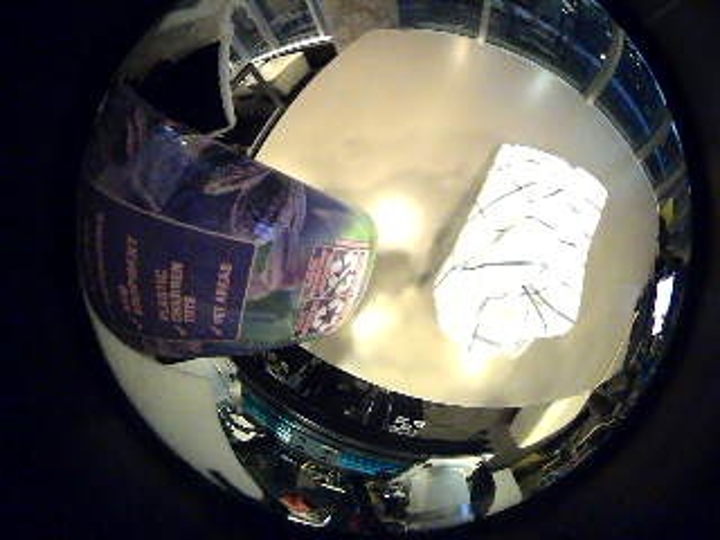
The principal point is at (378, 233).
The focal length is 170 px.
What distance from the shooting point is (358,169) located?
27.7cm

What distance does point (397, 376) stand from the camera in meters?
0.197

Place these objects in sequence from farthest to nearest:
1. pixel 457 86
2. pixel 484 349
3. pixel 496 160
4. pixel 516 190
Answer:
1. pixel 457 86
2. pixel 496 160
3. pixel 516 190
4. pixel 484 349

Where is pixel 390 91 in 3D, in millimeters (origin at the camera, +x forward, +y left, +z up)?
(312, -15, 303)

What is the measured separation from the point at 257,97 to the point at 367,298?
7.591ft

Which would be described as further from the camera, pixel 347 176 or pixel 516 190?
pixel 347 176

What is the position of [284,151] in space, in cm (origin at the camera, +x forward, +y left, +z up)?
(31.2, 21.3, 16.2)

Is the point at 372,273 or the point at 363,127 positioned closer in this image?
the point at 372,273

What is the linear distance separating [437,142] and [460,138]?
45 millimetres

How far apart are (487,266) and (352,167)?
25.0 cm

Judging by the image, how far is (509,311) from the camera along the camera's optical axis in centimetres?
13.6

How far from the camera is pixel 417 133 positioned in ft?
0.913

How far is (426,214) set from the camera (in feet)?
0.809

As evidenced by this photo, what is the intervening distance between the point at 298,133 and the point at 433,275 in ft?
1.272

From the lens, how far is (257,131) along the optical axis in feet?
4.193

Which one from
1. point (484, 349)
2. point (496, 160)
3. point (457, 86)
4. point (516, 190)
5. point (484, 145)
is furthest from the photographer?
point (457, 86)

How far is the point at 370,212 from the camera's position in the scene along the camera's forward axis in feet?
0.847

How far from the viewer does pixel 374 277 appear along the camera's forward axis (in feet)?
0.777

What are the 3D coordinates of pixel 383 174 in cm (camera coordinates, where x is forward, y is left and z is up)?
(26.9, 0.0, 8.6)

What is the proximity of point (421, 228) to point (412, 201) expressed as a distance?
44mm

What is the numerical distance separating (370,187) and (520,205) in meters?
0.213

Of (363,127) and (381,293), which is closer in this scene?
(381,293)

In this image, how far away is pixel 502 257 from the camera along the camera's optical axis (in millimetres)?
150
